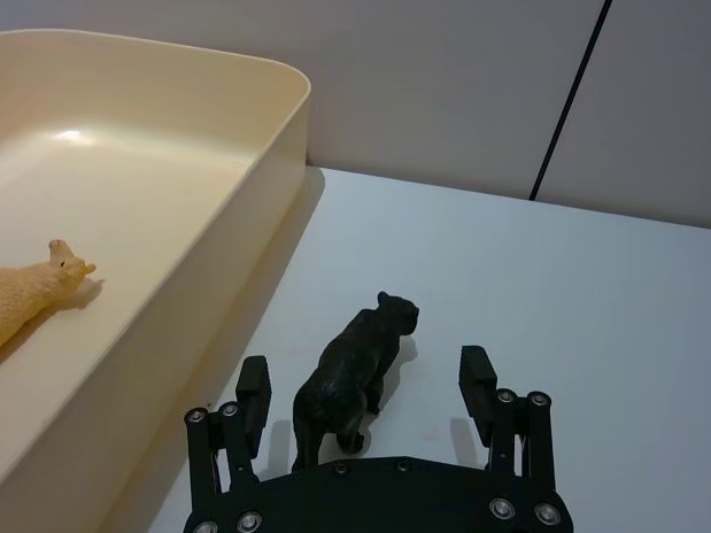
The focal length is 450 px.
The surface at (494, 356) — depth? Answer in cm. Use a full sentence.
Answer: The surface at (494, 356) appears at a camera distance of 24.8 cm.
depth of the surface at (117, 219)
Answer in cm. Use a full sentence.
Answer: The distance from the camera to the surface at (117, 219) is 30.7 cm.
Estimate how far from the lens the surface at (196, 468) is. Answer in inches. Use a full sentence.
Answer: Looking through the camera, the surface at (196, 468) is about 5.2 in away.
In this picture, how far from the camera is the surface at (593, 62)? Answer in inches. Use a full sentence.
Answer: Relative to the camera, the surface at (593, 62) sits at a depth of 11.5 in.
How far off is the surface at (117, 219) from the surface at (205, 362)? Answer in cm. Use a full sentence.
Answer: The distance separating the surface at (205, 362) and the surface at (117, 219) is roughly 14.6 cm.
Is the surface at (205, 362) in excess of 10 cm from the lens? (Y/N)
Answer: Y
